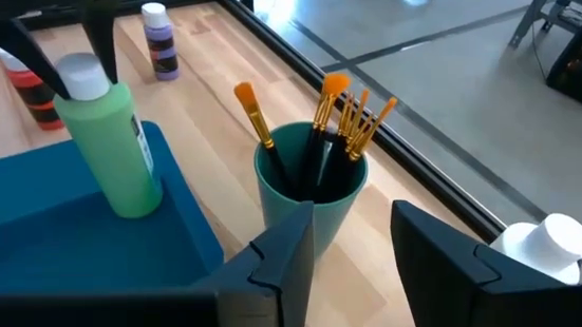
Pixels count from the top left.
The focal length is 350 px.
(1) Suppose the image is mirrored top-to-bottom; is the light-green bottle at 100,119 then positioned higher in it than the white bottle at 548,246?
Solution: no
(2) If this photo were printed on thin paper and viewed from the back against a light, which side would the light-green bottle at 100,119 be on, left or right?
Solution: right
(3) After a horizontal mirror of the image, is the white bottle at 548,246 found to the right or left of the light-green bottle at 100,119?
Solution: left
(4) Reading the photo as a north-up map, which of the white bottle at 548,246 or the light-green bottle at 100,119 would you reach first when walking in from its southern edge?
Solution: the white bottle
